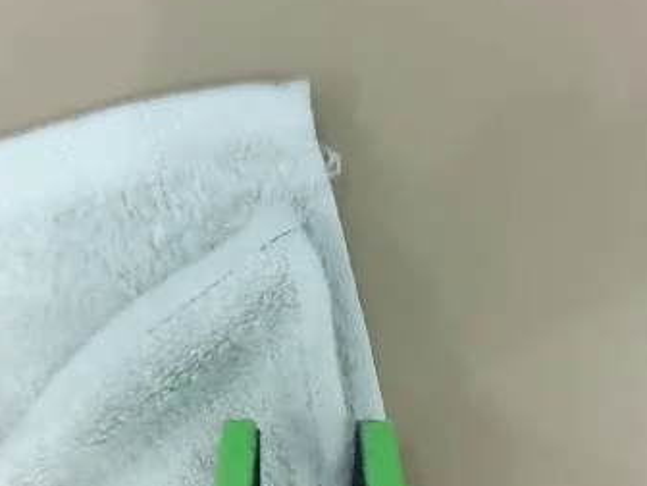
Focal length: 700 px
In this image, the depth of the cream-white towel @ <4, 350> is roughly 16.8 centimeters.
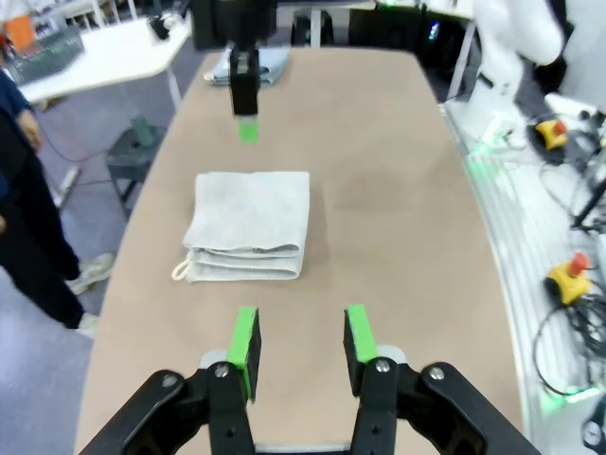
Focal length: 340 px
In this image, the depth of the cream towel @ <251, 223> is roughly 52.4 centimeters.
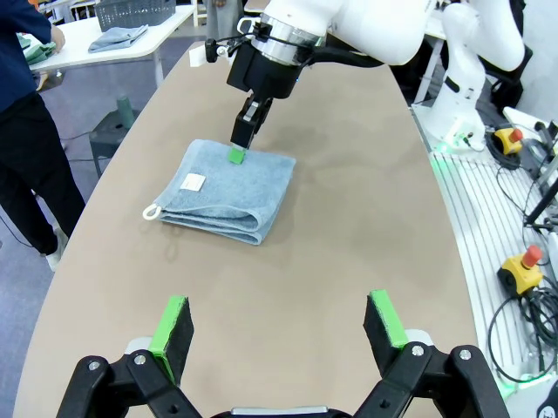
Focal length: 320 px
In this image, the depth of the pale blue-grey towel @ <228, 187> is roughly 48.0 centimeters.
